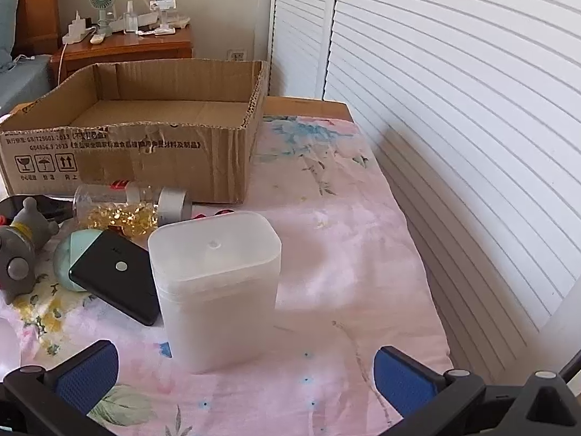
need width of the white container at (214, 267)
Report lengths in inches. Just about 2.4 in.
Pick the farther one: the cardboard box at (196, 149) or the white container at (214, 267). That's the cardboard box.
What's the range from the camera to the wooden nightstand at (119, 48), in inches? About 43.7 in.
